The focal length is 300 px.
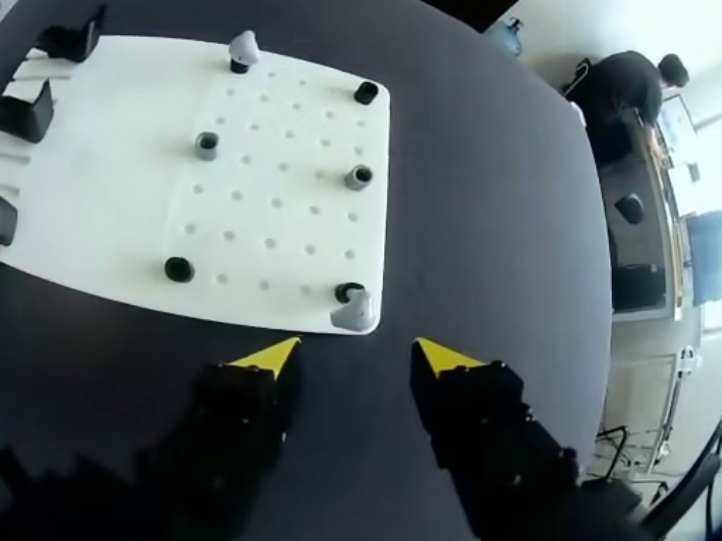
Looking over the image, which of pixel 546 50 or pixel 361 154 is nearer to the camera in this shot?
pixel 361 154

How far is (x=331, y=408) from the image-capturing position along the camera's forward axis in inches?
5.69

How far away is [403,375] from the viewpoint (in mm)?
163

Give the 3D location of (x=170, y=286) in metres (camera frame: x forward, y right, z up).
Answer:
(0.116, -0.086, -0.009)

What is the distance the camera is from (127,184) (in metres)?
0.108

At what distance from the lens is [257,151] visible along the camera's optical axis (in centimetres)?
13.7

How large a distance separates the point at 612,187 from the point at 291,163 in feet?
7.097

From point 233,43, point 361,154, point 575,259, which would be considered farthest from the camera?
point 575,259

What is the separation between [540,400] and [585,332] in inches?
4.30

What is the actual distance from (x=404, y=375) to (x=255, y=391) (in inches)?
4.17

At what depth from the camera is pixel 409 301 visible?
0.170m

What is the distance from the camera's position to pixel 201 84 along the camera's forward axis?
0.126 m

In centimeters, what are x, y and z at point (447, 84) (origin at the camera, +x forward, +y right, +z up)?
(21.0, 7.4, 15.7)

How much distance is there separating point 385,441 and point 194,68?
0.800 feet

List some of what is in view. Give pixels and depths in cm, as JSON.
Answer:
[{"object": "white earbud", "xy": [353, 312], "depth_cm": 11.1}]

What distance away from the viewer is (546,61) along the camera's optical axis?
1.408 metres

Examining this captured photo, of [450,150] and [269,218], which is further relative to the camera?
[450,150]

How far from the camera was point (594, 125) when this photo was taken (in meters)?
1.184
